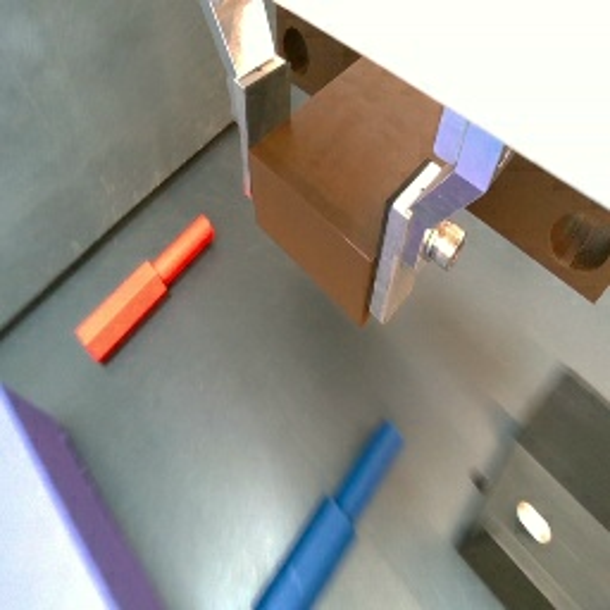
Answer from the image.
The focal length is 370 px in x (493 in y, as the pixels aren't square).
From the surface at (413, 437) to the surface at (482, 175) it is 150 mm.
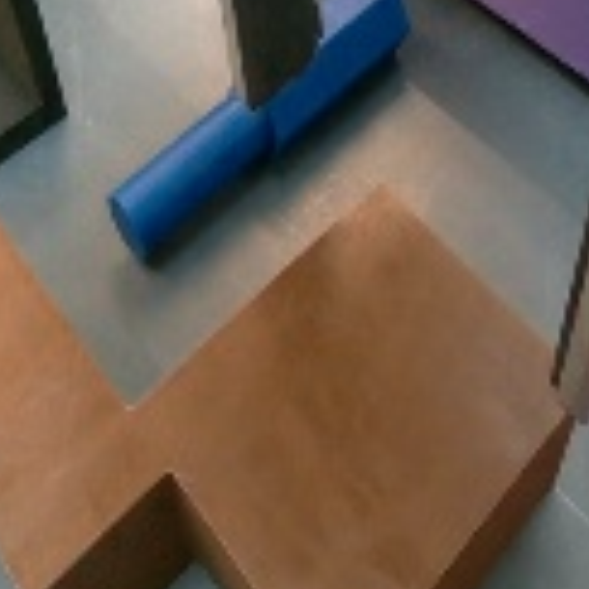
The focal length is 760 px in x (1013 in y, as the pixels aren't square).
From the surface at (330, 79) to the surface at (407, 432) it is 103 mm.
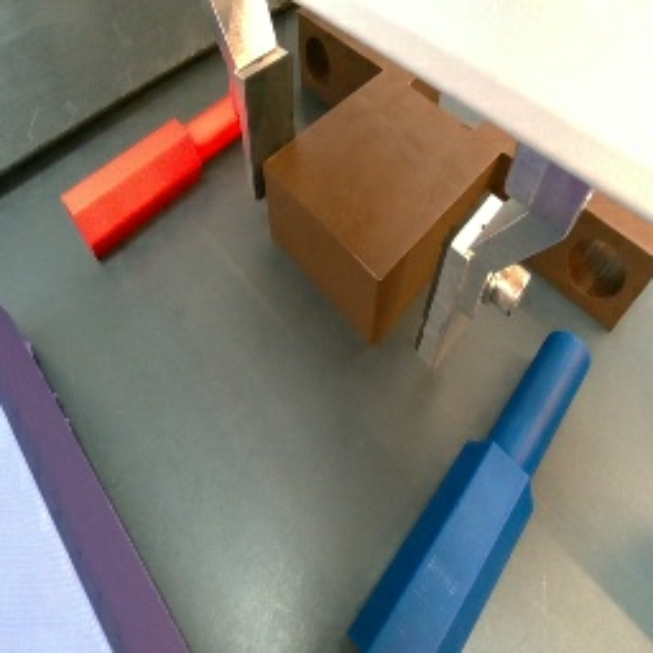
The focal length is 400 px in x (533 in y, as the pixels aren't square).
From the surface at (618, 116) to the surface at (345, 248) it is 83 mm.
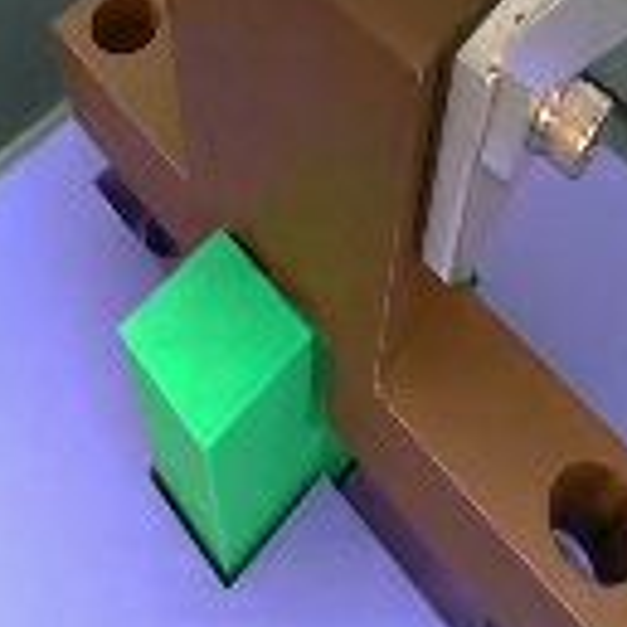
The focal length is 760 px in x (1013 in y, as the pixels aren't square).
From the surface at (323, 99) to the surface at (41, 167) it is 158 mm.
